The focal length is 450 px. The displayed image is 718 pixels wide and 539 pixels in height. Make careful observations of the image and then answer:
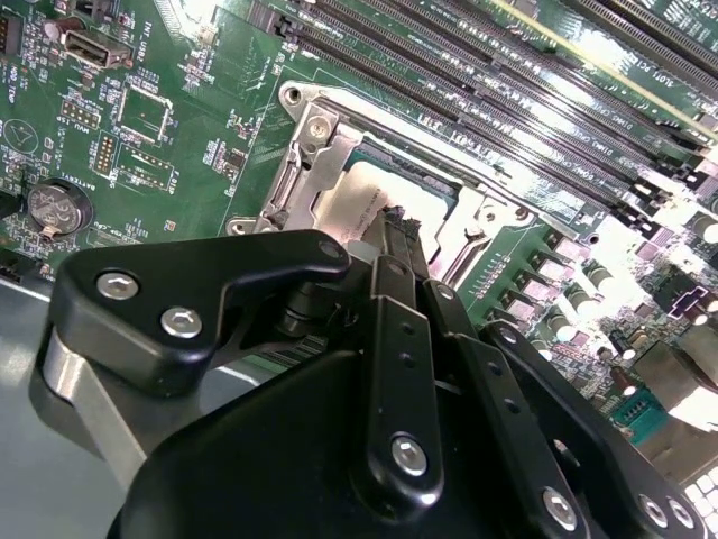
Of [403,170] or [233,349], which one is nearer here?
[233,349]

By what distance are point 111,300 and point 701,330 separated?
0.717ft

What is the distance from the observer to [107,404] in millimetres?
67

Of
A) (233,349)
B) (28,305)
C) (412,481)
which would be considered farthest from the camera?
(28,305)

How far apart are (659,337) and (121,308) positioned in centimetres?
21.2

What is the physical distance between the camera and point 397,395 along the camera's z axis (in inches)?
2.87

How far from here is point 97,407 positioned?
6.9 centimetres

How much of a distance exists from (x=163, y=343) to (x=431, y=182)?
0.383 feet

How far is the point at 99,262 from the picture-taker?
7.5 cm

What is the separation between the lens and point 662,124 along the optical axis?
0.148m

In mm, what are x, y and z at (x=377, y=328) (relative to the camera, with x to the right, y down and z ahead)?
(4, 12, 89)

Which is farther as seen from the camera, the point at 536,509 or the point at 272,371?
the point at 272,371

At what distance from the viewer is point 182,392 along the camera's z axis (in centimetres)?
7.2

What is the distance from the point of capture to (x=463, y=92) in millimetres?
146

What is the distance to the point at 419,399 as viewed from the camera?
0.075m

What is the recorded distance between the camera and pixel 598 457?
3.51 inches

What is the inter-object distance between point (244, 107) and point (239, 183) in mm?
28

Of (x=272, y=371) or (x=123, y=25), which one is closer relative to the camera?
(x=123, y=25)

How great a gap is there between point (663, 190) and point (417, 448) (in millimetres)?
139

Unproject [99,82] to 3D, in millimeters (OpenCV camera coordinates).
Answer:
(-89, -64, 151)

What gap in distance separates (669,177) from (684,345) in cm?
8.2

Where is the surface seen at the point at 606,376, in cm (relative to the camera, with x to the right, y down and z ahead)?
(11.6, 5.1, 20.6)

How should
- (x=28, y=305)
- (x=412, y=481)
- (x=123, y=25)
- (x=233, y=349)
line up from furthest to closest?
(x=28, y=305) > (x=123, y=25) > (x=233, y=349) > (x=412, y=481)
